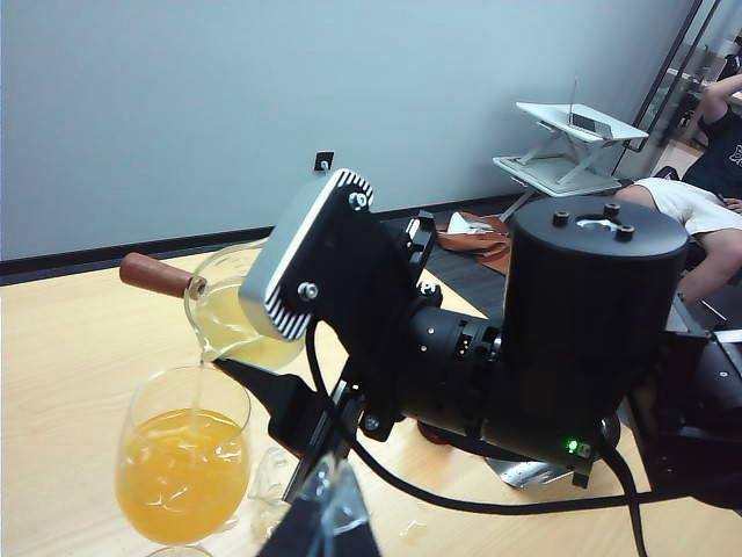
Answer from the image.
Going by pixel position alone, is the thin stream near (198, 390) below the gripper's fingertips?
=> No.
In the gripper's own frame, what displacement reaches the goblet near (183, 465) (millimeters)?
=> The TCP reaches the goblet near (183, 465) after a tool-frame translation of 98 mm to the left, 147 mm down and 135 mm forward.
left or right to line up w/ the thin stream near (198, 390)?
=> The thin stream near (198, 390) is positioned to the gripper's left.
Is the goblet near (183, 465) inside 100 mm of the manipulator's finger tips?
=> No
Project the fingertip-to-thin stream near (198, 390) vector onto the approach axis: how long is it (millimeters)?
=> The forward distance from the fingertips along the gripper's axis to the thin stream near (198, 390) is 179 mm.
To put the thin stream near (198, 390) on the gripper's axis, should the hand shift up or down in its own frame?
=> For pointing at the thin stream near (198, 390), the required vertical shift in the gripper frame is down.
